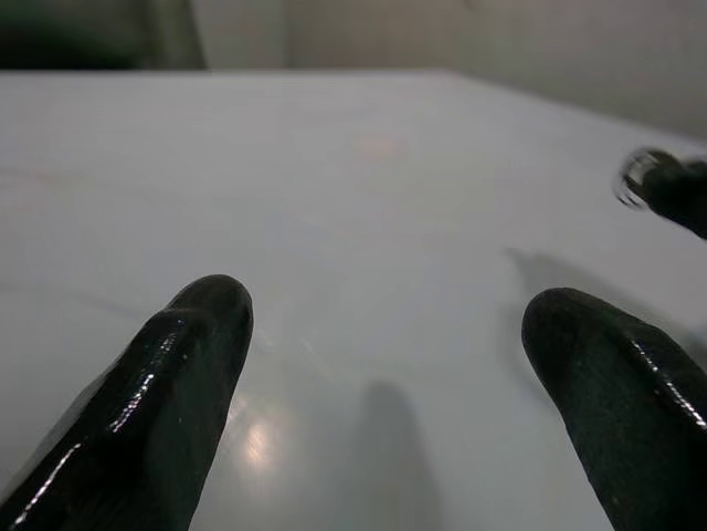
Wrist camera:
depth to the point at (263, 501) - 4.7 in
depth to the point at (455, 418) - 5.9 in
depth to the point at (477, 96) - 30.0 in
